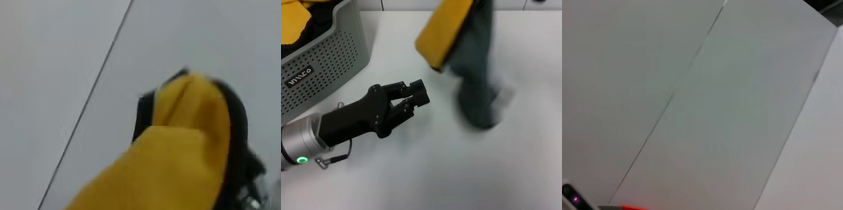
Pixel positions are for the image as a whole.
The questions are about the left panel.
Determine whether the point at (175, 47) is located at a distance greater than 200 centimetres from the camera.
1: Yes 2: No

2: No

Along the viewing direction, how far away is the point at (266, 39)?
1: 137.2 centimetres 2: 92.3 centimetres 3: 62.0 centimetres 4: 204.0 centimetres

2: 92.3 centimetres

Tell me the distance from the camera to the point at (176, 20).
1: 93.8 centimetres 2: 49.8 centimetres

1: 93.8 centimetres

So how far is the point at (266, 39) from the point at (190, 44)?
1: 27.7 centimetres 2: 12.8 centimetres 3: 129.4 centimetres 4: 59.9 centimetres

2: 12.8 centimetres

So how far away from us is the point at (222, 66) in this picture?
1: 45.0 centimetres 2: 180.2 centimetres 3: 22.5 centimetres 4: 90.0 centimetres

4: 90.0 centimetres

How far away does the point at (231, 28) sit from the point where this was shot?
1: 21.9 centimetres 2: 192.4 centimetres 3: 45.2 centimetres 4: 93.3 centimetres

4: 93.3 centimetres

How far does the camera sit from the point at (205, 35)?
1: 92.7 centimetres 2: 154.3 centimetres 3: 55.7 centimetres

1: 92.7 centimetres

